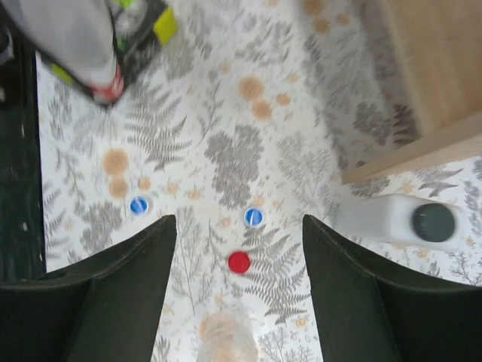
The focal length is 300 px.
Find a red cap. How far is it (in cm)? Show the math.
Pixel: (238, 262)
Opposite edges: (228, 262), (250, 262)
Size in the image = 250 − 228 = 22 px
True size ≈ 3.2 cm
Distance from the camera = focal length × true size ÷ size in the image = 300 × 3.2 ÷ 22 = 43.6 cm
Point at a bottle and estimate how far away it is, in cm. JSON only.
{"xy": [395, 218], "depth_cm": 28.0}
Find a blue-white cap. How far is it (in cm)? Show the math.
Pixel: (254, 214)
Opposite edges: (244, 217), (264, 217)
Size in the image = 264 − 244 = 20 px
True size ≈ 2.9 cm
Distance from the camera = focal length × true size ÷ size in the image = 300 × 2.9 ÷ 20 = 43.5 cm
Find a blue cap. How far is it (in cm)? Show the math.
Pixel: (139, 205)
Opposite edges: (137, 196), (141, 215)
Size in the image = √((141 − 137)² + (215 − 196)²) = 19 px
True size ≈ 2.7 cm
Distance from the camera = focal length × true size ÷ size in the image = 300 × 2.7 ÷ 19 = 42.6 cm
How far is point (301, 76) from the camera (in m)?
0.47
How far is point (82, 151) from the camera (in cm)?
45.2
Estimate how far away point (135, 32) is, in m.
0.42
